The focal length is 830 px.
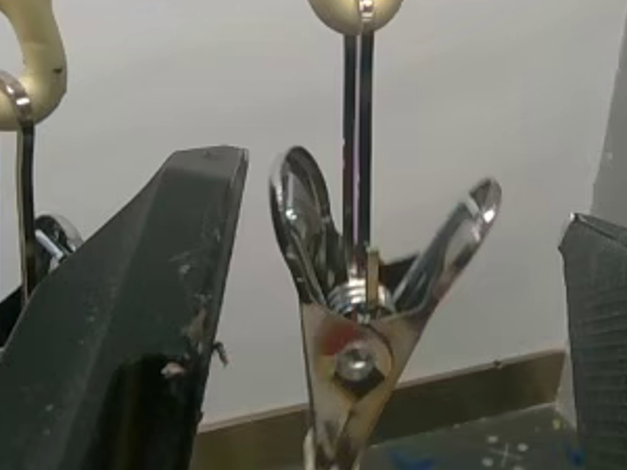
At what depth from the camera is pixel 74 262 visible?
79 millimetres

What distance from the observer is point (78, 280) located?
7.6 centimetres

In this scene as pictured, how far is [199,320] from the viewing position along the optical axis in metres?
0.071

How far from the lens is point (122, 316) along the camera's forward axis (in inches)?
2.76

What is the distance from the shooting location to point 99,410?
0.210 ft

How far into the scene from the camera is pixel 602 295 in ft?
0.315

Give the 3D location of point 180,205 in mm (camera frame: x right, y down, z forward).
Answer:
(-13, -3, 84)

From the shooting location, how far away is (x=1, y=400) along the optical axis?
2.56 inches

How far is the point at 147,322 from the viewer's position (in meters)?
0.070

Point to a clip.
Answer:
(358, 347)
